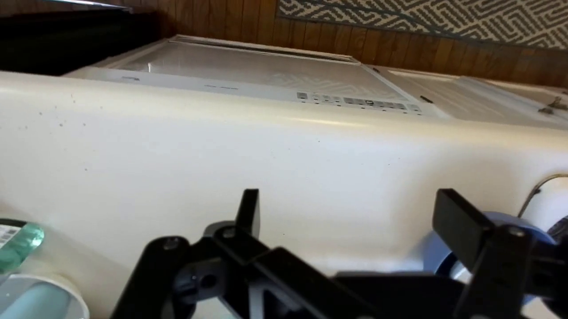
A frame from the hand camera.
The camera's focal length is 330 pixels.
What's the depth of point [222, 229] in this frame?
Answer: 11.6 centimeters.
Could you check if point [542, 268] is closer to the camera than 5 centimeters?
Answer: No.
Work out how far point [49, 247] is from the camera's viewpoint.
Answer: 44.5 centimeters.
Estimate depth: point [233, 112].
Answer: 37.6 centimeters.
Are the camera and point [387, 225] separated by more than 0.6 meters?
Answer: No.
